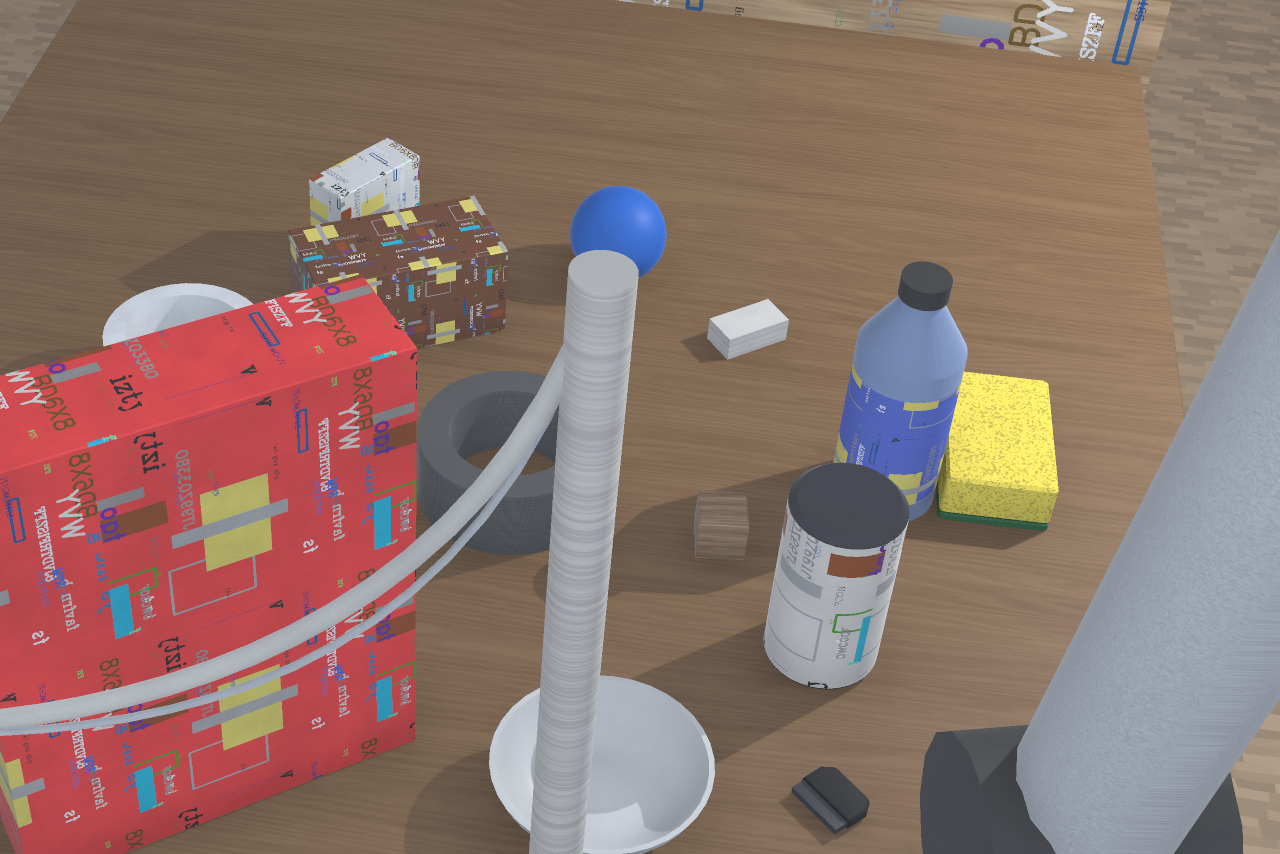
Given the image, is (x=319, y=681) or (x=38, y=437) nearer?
(x=38, y=437)

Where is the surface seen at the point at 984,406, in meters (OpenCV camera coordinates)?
(0.219, -0.013, 1.302)

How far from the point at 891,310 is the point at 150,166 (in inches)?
23.36

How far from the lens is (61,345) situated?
1.331 metres

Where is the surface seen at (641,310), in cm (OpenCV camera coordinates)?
(0.1, -8.0, 140.5)

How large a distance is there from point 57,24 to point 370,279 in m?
1.908

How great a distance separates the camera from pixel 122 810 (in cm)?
102.1

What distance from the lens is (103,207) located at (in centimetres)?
144.4

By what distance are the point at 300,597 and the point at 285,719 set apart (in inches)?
3.39

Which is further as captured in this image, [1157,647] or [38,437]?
[38,437]

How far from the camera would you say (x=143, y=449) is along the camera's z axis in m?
0.879

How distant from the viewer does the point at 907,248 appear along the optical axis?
148.2cm

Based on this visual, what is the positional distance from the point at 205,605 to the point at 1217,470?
488 millimetres

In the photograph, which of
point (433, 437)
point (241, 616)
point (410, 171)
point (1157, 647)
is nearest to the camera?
point (1157, 647)

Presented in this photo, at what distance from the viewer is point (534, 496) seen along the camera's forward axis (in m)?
1.192

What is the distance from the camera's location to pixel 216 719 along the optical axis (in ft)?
3.329

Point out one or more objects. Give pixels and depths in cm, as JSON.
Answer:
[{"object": "box", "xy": [414, 266], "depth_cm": 131.2}, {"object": "ball", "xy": [620, 226], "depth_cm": 137.8}]

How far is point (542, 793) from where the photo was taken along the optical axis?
870mm
